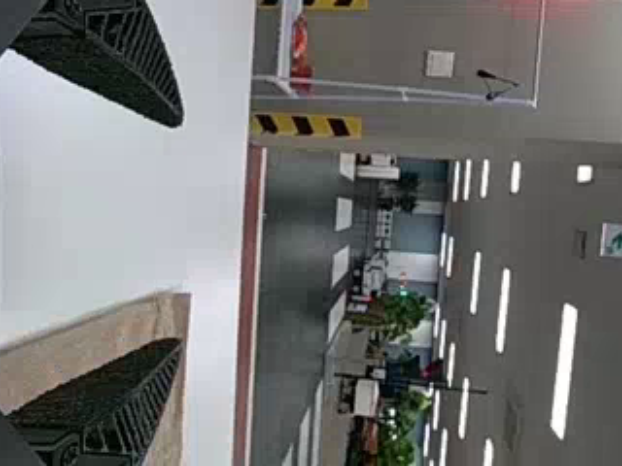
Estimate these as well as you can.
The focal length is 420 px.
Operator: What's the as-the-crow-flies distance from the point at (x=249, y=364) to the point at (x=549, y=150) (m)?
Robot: About 2.50 m.
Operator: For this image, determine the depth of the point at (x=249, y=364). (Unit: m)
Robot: About 3.22 m.
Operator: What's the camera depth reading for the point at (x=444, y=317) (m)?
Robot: About 11.23 m.
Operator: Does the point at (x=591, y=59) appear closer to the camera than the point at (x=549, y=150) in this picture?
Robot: Yes.
